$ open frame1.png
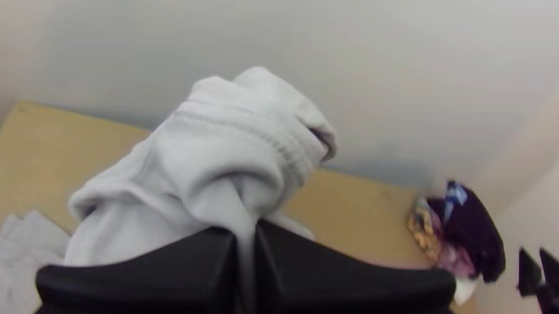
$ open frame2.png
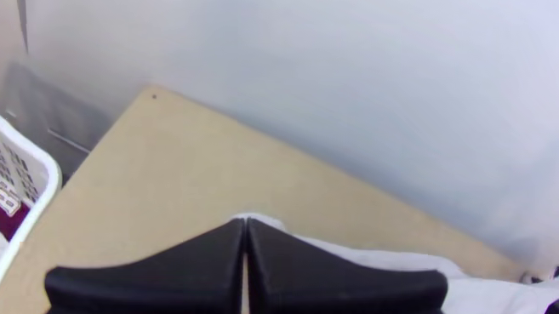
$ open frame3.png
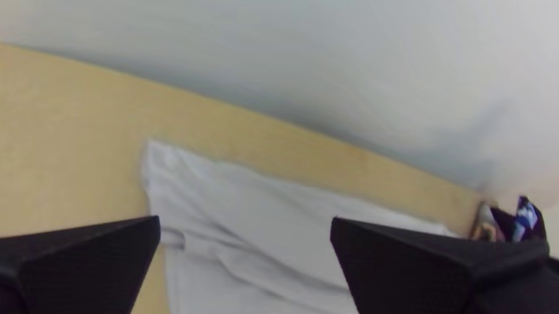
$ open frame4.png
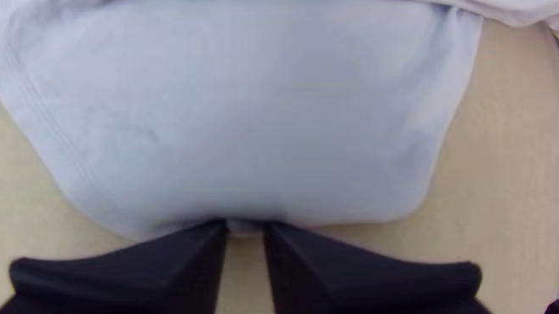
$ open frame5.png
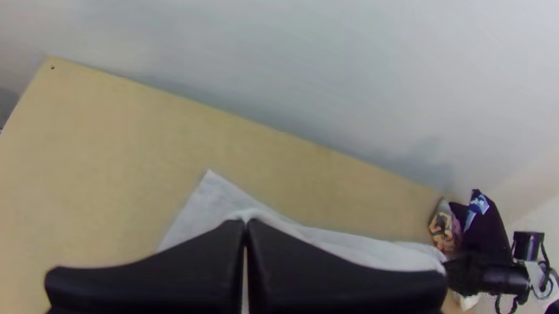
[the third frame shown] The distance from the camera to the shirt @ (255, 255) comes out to 32.0 centimeters.
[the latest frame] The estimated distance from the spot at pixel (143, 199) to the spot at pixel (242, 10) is 31.9 centimeters.
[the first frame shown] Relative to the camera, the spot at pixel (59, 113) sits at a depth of 45.3 centimeters.
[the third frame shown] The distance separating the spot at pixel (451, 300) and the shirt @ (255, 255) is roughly 28.9 centimeters.
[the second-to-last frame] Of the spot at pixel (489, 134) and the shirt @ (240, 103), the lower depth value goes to the shirt @ (240, 103).
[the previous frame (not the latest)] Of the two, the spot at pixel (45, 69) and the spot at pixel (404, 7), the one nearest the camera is the spot at pixel (45, 69).
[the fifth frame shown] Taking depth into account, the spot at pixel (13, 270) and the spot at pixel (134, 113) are 32.2 centimeters apart.
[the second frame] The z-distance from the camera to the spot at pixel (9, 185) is 46.5 centimeters.
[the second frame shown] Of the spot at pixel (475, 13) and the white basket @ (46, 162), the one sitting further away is the white basket @ (46, 162).
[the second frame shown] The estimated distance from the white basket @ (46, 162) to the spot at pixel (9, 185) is 32.2 centimeters.
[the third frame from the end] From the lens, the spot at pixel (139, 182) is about 29.1 centimeters away.
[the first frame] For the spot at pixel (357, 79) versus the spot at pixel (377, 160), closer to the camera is the spot at pixel (357, 79).
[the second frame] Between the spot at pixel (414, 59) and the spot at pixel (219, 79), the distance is 30.1 centimeters.
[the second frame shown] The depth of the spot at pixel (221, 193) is 40.9 centimeters.
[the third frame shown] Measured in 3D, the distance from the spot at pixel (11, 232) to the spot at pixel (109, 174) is 13.3 centimeters.
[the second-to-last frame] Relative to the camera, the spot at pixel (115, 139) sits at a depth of 10.7 centimeters.
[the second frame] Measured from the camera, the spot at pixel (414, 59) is 35.9 centimeters away.
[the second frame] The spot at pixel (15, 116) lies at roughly 71.1 centimeters from the camera.
